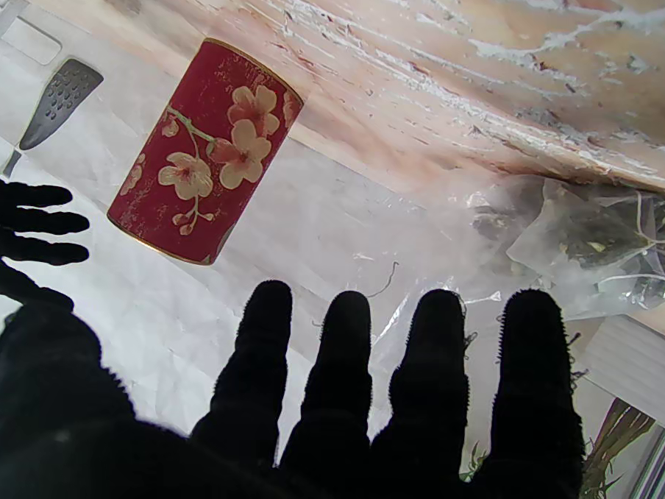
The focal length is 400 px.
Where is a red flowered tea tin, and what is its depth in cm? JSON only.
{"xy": [235, 106], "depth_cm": 30.3}
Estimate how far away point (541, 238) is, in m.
0.20
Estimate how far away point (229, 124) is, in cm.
30.4
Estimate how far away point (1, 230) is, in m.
0.33
